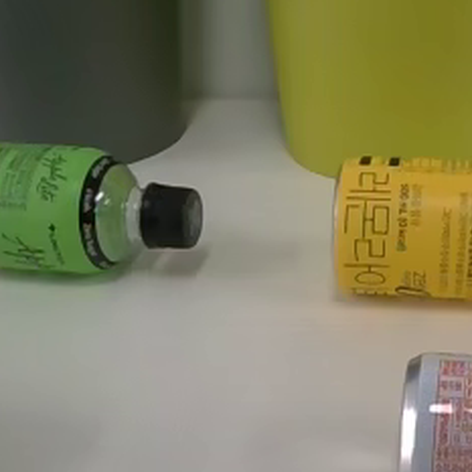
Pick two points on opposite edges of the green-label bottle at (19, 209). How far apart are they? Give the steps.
Actual size ~ 6.3 cm
Opposite edges: (17, 273), (23, 145)
Apparent size = sqrt((23 - 17)**2 + (273 - 145)**2) = 128 px
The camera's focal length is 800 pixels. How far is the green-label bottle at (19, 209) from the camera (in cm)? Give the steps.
Distance from the camera = focal length * actual size / apparent size = 800 * 6.3 / 128 = 39.4 cm
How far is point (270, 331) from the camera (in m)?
0.362
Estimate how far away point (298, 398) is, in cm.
31.9
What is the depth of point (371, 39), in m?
0.450
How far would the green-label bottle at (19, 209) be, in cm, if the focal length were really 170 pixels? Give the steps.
Distance from the camera = focal length * actual size / apparent size = 170 * 6.3 / 128 = 8.4 cm
